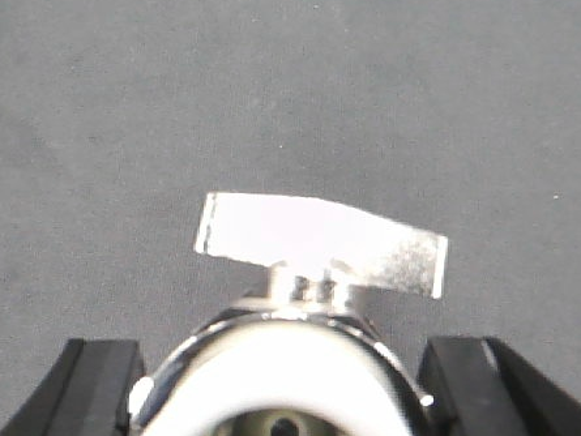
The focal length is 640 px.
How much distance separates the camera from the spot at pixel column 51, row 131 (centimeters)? Approximately 57.0 centimeters
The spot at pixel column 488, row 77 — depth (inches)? Approximately 24.3 inches
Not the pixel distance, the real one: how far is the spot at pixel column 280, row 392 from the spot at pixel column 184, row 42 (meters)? Approximately 0.581 meters
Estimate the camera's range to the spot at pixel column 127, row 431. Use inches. Approximately 3.9 inches
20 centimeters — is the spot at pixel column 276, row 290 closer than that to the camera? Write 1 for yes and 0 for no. 1
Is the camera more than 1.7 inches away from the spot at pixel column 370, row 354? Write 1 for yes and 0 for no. 1
